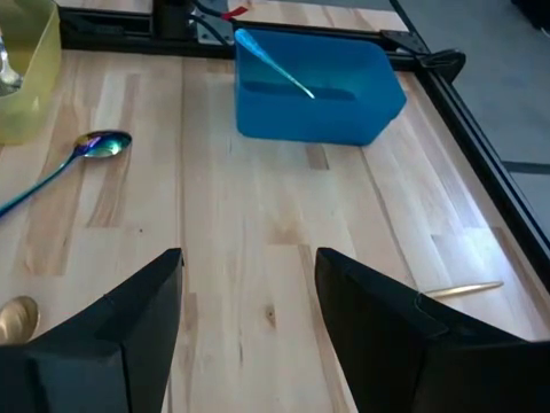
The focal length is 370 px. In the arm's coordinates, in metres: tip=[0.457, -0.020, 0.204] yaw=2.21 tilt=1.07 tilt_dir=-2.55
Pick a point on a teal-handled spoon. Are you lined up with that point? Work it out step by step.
Teal-handled spoon: pixel (276, 69)
Spot straight below the gripper: below the image
Gap right in the image ~ 0.068 m
Gap up in the image ~ 0.358 m
Image right, in the arm's axes = (cos(yaw), sin(yaw)) = (cos(2.21), sin(2.21)) = (-0.597, 0.803)
Image up, in the arm's axes = (-sin(yaw), cos(yaw)) = (-0.803, -0.597)
Move = gap right * image right + gap up * image up = 0.068 * (-0.597, 0.803) + 0.358 * (-0.803, -0.597) = (-0.328, -0.159) m
New position = tip + move = (0.457, -0.020) + (-0.328, -0.159) = (0.129, -0.179) m
Distance to move = sqrt((-0.328)**2 + (-0.159)**2) = 0.365 m
Lined up (within 0.02 m)? 0.365 >= 0.02, so no
